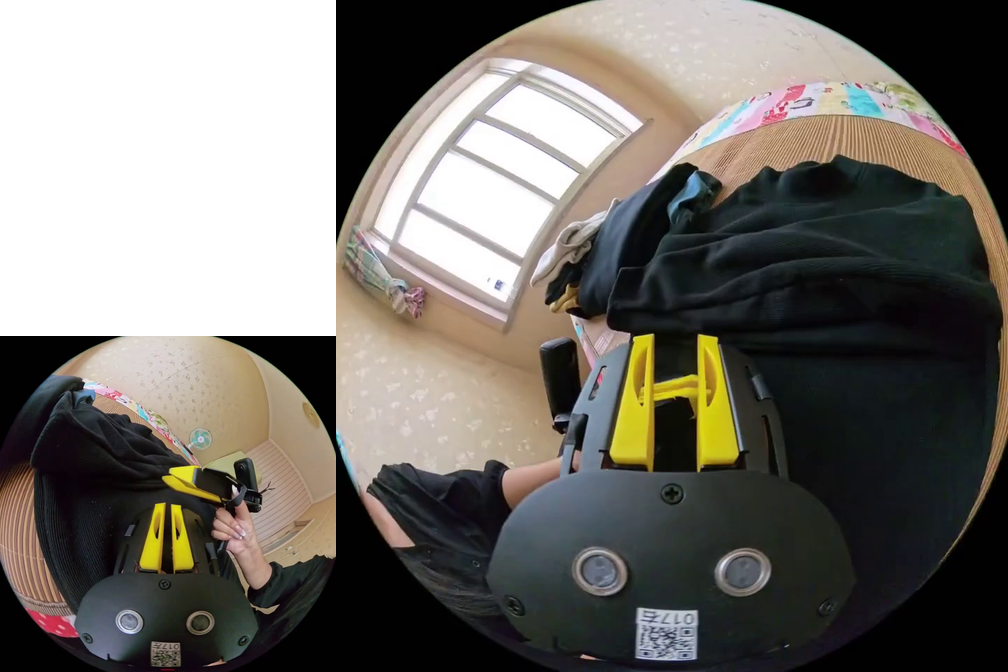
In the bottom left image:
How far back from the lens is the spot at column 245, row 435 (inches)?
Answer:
about 48.9 inches
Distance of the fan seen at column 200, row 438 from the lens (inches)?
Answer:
about 43.3 inches
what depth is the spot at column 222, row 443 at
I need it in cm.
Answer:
about 144.9 centimeters
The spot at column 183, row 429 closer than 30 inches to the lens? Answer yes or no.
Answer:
no
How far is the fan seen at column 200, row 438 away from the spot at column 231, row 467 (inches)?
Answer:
about 39.1 inches
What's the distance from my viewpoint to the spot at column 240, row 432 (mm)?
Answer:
about 1219 millimeters
